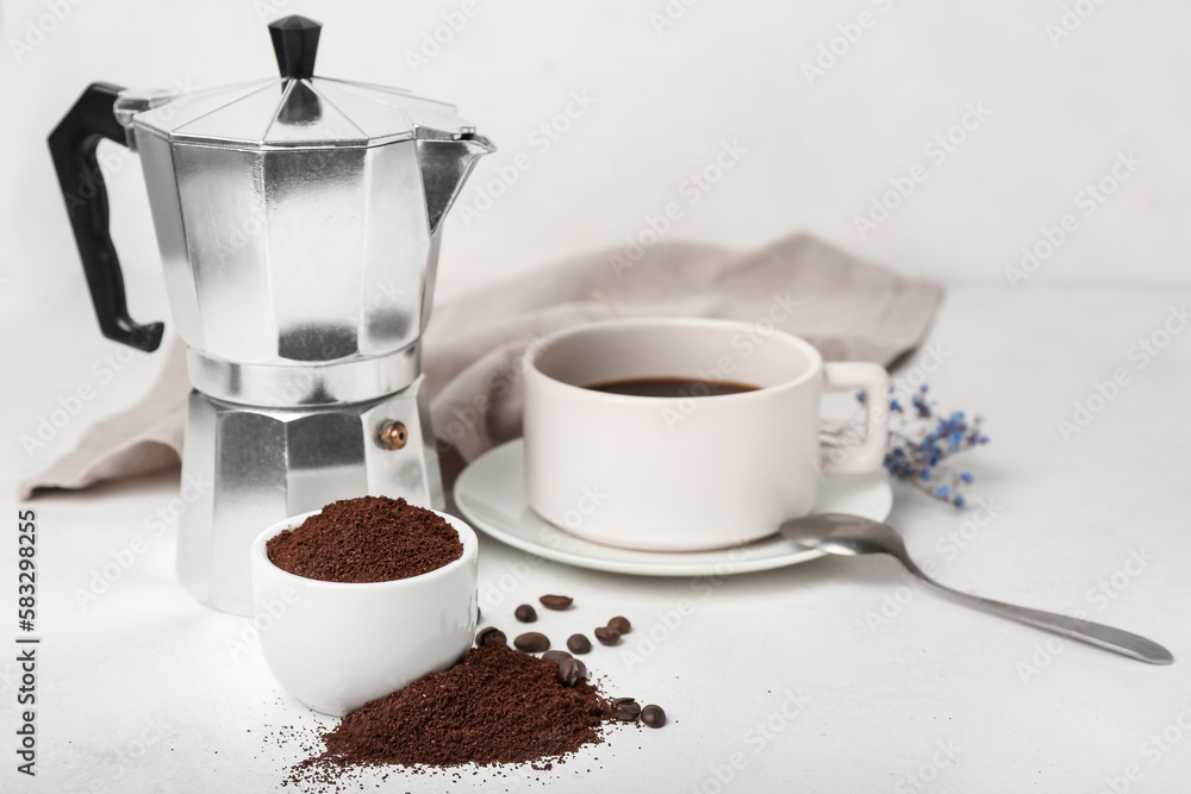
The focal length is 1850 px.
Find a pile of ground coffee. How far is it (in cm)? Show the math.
Location: (471, 718)
Edge pixels: (294, 770), (606, 699)
Size in pixels = √((606 - 294)² + (770 - 699)²) = 320 px
Real size ≈ 9.2 cm
Distance = focal length × real size / size in pixels = 1850 × 9.2 / 320 = 53.2 cm
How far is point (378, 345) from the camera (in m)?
0.59
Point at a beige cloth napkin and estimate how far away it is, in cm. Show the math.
Location: (549, 306)
Edge pixels: (20, 485), (935, 285)
Size in pixels = √((935 - 20)² + (485 - 285)²) = 937 px
Real size ≈ 41.9 cm
Distance = focal length × real size / size in pixels = 1850 × 41.9 / 937 = 82.7 cm
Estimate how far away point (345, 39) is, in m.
0.89
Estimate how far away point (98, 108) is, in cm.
60.6
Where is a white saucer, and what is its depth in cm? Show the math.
Location: (537, 536)
Edge pixels: (459, 507), (884, 518)
Size in pixels = √((884 - 459)² + (518 - 507)²) = 425 px
Real size ≈ 14.8 cm
Distance = focal length × real size / size in pixels = 1850 × 14.8 / 425 = 64.4 cm
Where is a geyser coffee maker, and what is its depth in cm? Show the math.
Location: (282, 283)
Edge pixels: (249, 612), (273, 26)
Size in pixels = √((273 - 249)² + (612 - 26)²) = 586 px
Real size ≈ 18.4 cm
Distance = focal length × real size / size in pixels = 1850 × 18.4 / 586 = 58.1 cm
